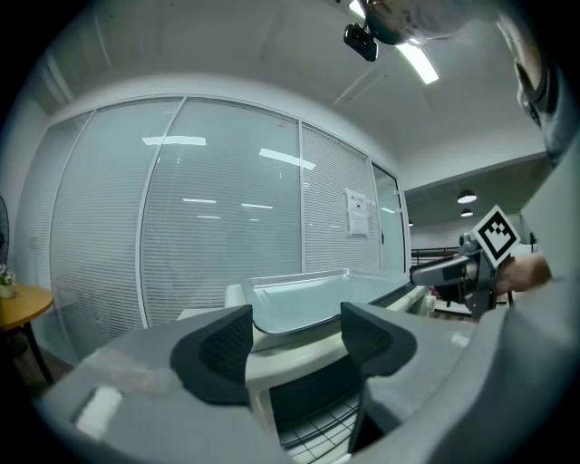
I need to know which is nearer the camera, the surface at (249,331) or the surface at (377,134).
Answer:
the surface at (249,331)
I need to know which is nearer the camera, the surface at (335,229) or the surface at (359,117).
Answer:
the surface at (335,229)
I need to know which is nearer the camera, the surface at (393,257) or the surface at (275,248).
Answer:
the surface at (275,248)
